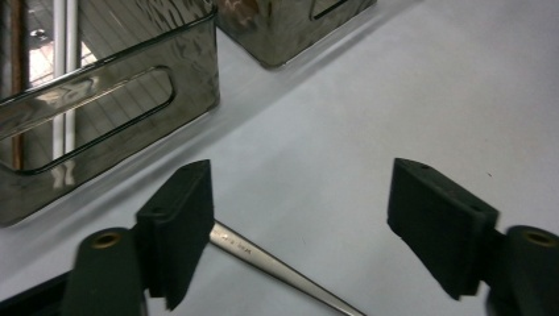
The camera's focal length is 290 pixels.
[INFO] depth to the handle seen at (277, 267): 16 cm
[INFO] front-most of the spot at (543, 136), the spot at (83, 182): the spot at (83, 182)
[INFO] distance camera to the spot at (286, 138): 20 cm
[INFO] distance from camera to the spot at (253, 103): 21 cm
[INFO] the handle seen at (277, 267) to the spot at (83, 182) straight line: 12 cm
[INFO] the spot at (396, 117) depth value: 22 cm
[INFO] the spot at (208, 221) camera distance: 9 cm
